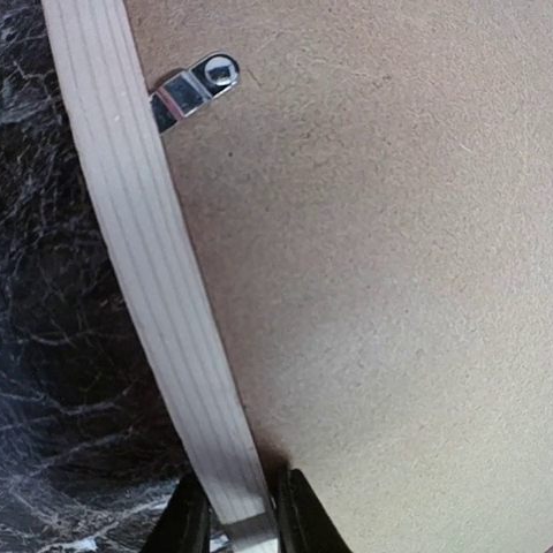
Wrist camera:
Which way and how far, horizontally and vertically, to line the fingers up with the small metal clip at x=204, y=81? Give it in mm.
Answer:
Left 9 millimetres, then up 94 millimetres.
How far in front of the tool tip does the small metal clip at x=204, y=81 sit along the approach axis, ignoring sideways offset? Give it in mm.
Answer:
Roughly 24 millimetres.
